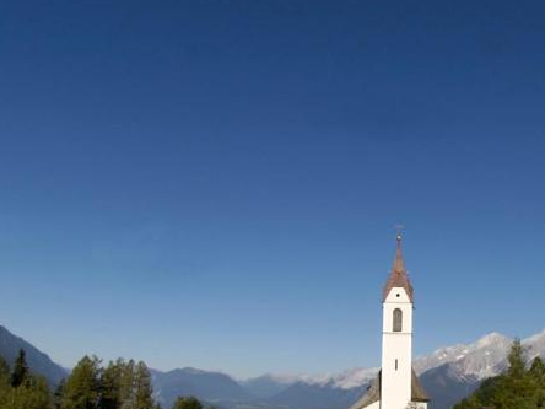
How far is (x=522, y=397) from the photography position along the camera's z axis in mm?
50750

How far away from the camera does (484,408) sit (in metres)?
71.3

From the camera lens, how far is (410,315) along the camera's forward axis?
232 feet

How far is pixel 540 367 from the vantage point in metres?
56.0

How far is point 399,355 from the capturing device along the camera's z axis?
227ft

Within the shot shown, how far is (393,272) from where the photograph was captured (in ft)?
239

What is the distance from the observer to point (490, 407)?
2601 inches
